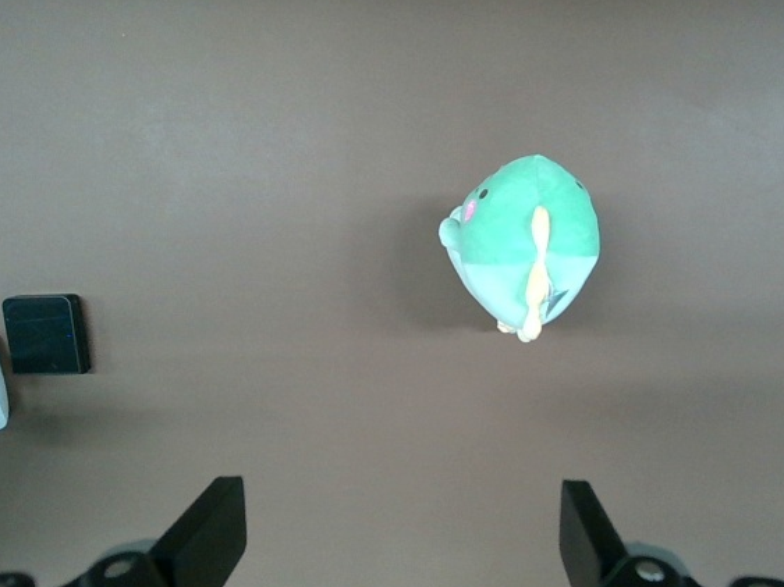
**Question:** depth of the plush
**Answer:** around 36.4 cm

**Question:** How wide is the plush, so I know how far to open the claw?
**Answer:** around 11.1 cm

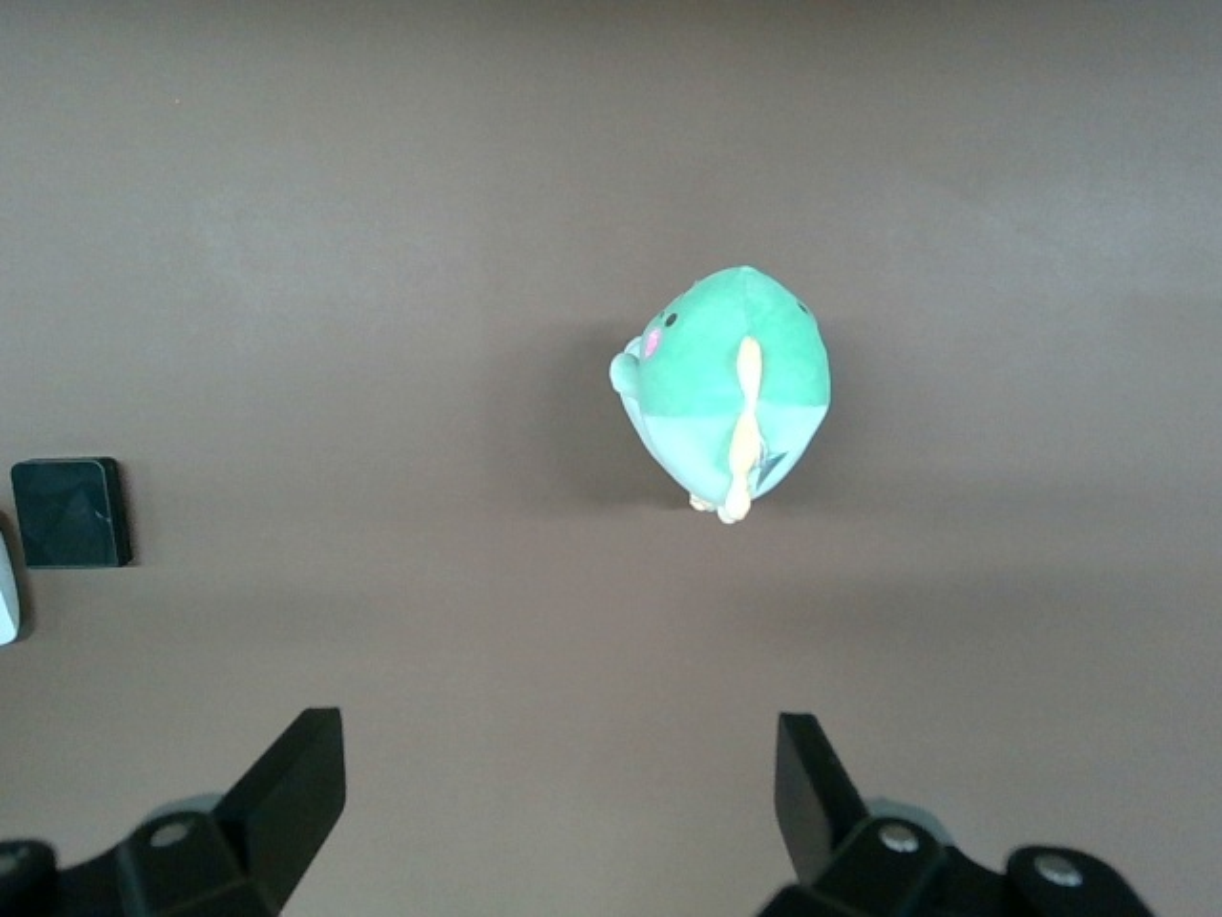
**Question:** depth of the plush
**Answer:** around 36.4 cm

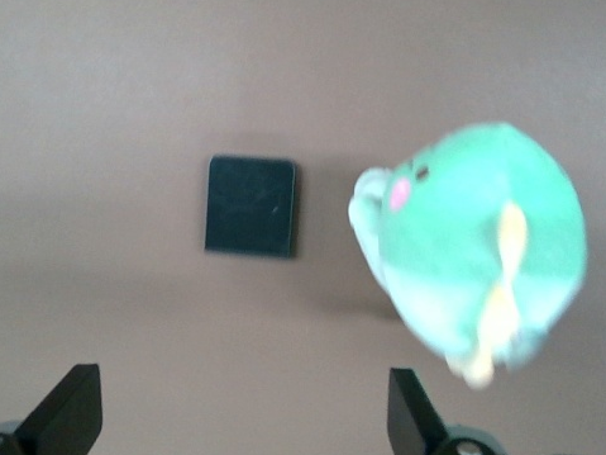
**Question:** depth of the plush
**Answer:** around 22.5 cm

